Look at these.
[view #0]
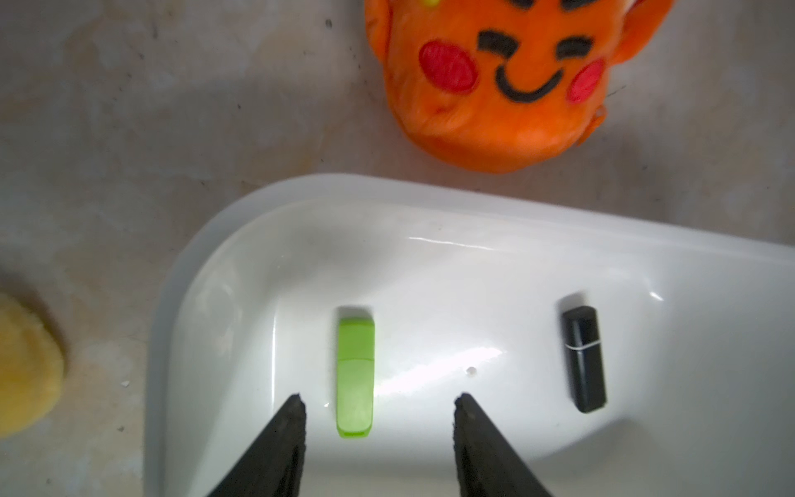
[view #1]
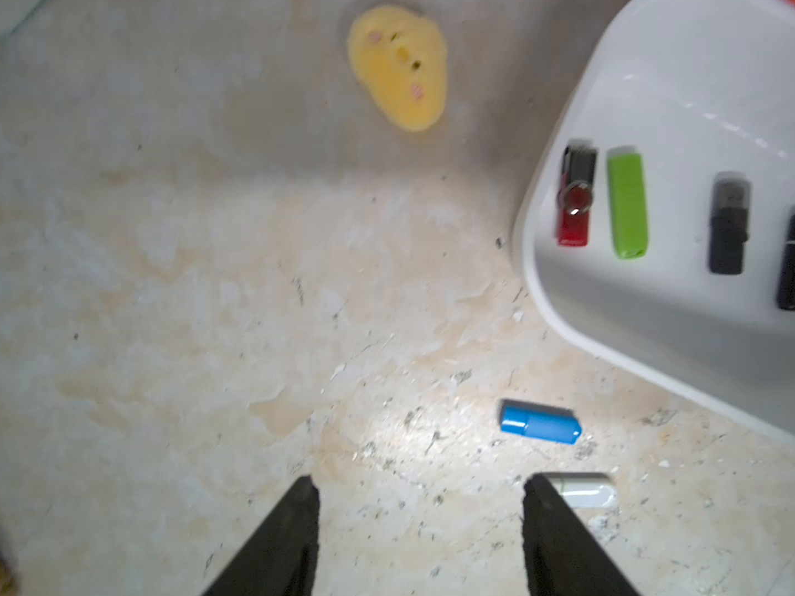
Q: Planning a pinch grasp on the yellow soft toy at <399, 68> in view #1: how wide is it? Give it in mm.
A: Maybe 50 millimeters.
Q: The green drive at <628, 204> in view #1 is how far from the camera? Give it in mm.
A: Roughly 224 millimeters.
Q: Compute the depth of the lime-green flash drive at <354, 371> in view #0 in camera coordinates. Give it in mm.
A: I'd say 134 millimeters.
